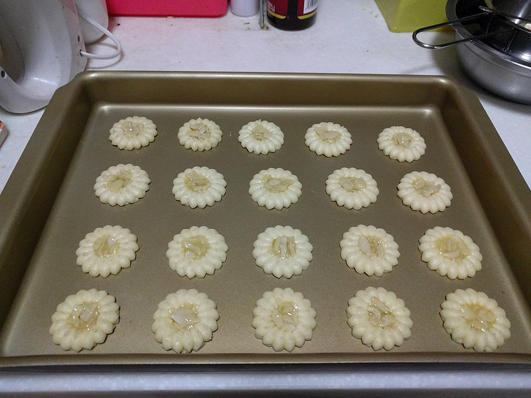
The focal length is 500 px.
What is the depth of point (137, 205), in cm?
43.1
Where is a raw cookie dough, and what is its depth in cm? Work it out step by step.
Location: (84, 320)
Edges: (53, 340), (115, 300)
Span in pixels = sqrt((115 - 53)**2 + (340 - 300)**2) = 74 px
Physical span ~ 5.4 cm
Distance = focal length * physical span / span in pixels = 500 * 5.4 / 74 = 36.5 cm
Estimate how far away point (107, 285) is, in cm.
38.8
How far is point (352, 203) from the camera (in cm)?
42.9
